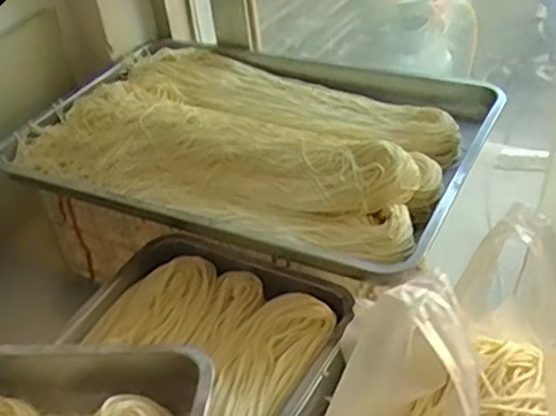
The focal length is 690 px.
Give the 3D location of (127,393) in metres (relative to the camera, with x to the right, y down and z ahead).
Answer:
(-0.139, 0.172, 0.636)

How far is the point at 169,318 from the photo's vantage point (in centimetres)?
75.7

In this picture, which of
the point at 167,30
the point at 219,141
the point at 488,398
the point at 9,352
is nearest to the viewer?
the point at 488,398

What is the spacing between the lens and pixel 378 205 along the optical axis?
725 millimetres

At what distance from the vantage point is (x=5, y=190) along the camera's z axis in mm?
1003

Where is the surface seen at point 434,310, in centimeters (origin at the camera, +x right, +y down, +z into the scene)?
(7.8, 5.2, 34.1)

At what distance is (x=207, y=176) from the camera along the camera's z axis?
82.0cm

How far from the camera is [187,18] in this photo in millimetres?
1050

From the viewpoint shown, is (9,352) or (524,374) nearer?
(524,374)

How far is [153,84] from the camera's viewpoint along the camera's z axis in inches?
37.77

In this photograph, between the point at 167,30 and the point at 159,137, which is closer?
the point at 159,137

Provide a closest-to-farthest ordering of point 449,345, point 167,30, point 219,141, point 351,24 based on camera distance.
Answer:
point 449,345
point 219,141
point 351,24
point 167,30

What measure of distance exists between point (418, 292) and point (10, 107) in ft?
2.832

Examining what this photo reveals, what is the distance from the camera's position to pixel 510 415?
1.676 ft

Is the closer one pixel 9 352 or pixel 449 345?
pixel 449 345

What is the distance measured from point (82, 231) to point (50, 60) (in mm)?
277

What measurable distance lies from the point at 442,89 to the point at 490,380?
0.486 metres

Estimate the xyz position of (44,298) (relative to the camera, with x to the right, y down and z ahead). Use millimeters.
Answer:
(-354, 137, 1050)

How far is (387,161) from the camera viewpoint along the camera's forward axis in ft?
2.354

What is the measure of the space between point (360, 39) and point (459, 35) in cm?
136.4

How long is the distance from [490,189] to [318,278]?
1742 mm

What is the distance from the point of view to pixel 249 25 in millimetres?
1038

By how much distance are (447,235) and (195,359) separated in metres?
1.129
